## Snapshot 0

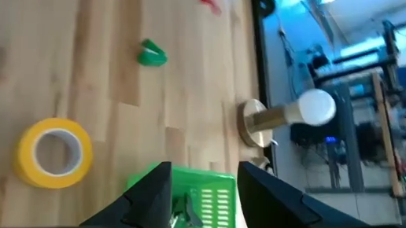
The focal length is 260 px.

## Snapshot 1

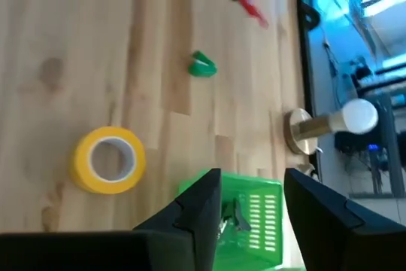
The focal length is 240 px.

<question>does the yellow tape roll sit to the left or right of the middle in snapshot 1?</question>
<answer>Left</answer>
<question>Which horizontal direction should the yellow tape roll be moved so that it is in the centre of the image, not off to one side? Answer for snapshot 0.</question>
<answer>Right</answer>
